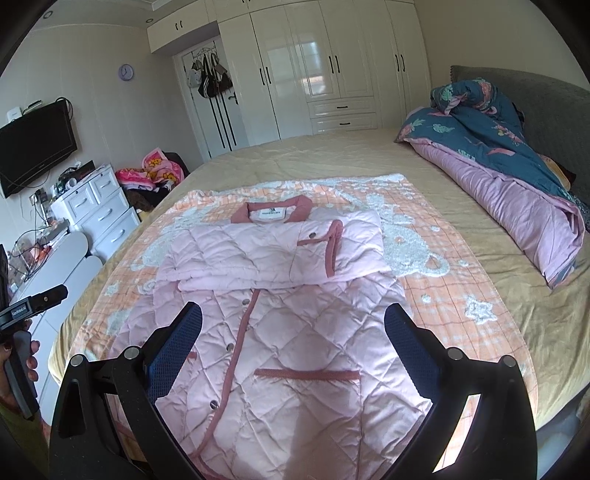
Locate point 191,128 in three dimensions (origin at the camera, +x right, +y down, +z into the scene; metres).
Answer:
(-1.593, -1.788, 2.970)

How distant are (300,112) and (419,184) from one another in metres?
2.127

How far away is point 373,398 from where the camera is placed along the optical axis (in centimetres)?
21.0

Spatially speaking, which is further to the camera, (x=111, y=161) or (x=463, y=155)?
(x=111, y=161)

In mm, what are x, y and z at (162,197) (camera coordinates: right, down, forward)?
(-1133, -385, 1691)

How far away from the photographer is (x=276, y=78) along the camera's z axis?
2.088m

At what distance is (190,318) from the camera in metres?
0.095

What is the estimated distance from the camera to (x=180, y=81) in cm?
247.4

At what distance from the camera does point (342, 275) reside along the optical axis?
385 millimetres

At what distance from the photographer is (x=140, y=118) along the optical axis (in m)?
1.871

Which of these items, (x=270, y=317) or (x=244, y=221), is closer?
(x=270, y=317)

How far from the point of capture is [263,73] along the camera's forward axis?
2.057m

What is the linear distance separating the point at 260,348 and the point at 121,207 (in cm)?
172.7

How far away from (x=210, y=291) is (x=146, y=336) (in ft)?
0.551

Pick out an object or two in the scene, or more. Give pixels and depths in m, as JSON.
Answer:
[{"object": "bed", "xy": [368, 154], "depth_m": 1.030}]

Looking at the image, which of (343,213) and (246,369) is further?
(343,213)

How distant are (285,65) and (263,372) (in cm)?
277.1

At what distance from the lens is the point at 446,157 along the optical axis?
692 mm
